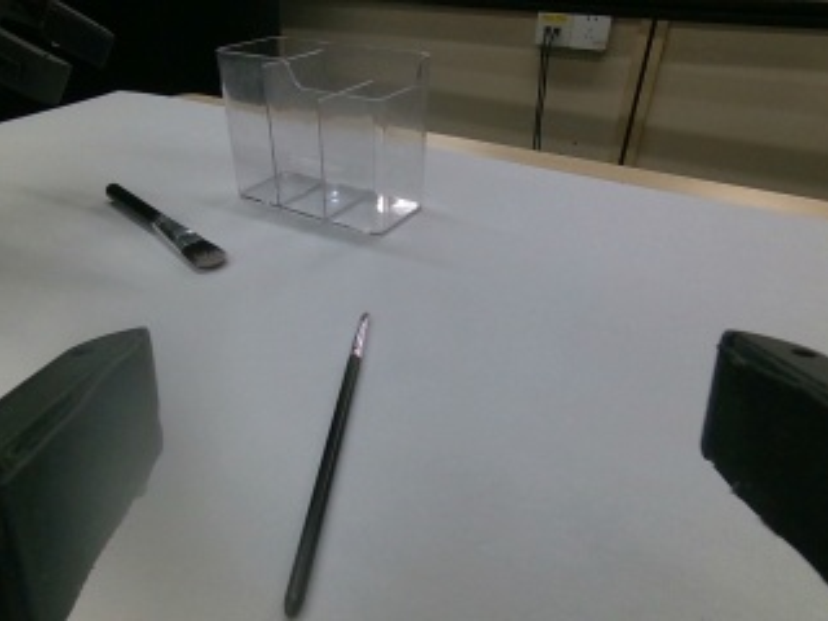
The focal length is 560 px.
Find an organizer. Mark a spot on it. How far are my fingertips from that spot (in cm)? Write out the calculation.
Where the fingertips would meet: at (423, 352), depth ~ 11.2 cm
Organizer: at (324, 99), depth ~ 32.3 cm
Ahead = object depth - fingertip depth = 32.3 - 11.2 = 21.1 cm
Right of the fingertips ~ -4.0 cm
Down from the fingertips ~ -13.0 cm
Straight-line distance = sqrt(ahead**2 + right**2 + down**2) = sqrt(21.1**2 + (-4.0)**2 + (-13.0)**2) = 25.1 cm
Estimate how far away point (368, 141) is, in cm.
32.1
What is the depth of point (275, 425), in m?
0.222
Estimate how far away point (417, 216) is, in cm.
38.0
